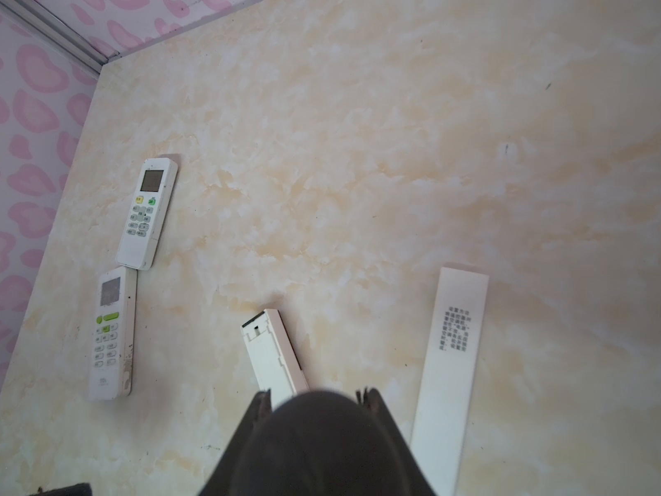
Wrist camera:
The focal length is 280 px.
Give me the range from the camera to point (x=621, y=309). Measure in metres. Tell me briefly.
Roughly 0.164 metres.
By what amount is point (x=540, y=370) deeper than point (x=401, y=467) in metres? Tell me briefly.
Around 0.105 metres, I think.
From where the camera sits, does point (x=148, y=411) lie nearer than point (x=425, y=79)? Write 1 for yes and 0 for no.
0
Which is at less depth: point (x=117, y=146) or point (x=215, y=177)? Tell me briefly.
Point (x=215, y=177), it seems.
Taking depth into account, what's the distance between point (x=621, y=309) and point (x=401, y=467) in metres? Tell me briefly.
I'd say 0.175 metres.
Work out how far point (x=215, y=177) is from point (x=425, y=79). Measure in metres. Tell me briefly.
Estimated: 0.230 metres.
